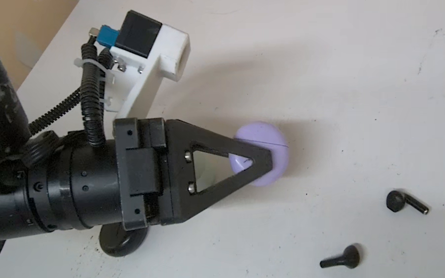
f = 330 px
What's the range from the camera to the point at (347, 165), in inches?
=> The camera is 11.4in from the point at (347, 165).
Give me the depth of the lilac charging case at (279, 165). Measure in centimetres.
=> It's about 27.9cm away.
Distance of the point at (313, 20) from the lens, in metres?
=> About 0.416m.
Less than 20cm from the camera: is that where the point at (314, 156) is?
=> no
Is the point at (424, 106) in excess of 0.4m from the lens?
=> no
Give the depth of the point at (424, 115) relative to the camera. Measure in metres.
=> 0.275m.
